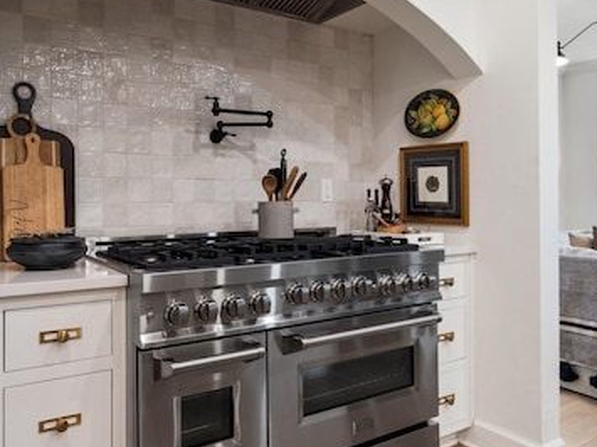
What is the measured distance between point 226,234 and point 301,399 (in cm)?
87

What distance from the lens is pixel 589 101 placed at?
6217 mm

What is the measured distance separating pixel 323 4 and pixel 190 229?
1294mm

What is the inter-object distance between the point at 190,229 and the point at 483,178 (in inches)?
52.8

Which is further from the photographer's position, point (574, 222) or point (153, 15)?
point (574, 222)

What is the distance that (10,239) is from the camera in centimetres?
157

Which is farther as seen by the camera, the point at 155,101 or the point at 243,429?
the point at 155,101

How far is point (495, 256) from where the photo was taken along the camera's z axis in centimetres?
234

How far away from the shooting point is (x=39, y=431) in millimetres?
1292

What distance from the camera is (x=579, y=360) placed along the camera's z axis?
316 cm

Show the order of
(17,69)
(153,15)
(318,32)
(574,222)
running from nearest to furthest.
(17,69)
(153,15)
(318,32)
(574,222)

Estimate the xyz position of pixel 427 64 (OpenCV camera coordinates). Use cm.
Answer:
(65, -81, 262)

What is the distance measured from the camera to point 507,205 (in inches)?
89.8

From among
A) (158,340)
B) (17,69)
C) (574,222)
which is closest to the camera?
(158,340)

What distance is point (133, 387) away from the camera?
1405mm

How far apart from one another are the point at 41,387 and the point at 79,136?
1038 mm

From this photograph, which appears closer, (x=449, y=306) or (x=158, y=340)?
(x=158, y=340)

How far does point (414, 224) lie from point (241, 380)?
1.48 metres

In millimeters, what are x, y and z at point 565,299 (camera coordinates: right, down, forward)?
(1596, 456, 3270)

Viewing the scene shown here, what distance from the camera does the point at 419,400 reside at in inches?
82.0

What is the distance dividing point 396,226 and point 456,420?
918mm

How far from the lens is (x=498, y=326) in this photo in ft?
7.67

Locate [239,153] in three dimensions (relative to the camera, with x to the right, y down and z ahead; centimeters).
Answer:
(-29, -34, 242)
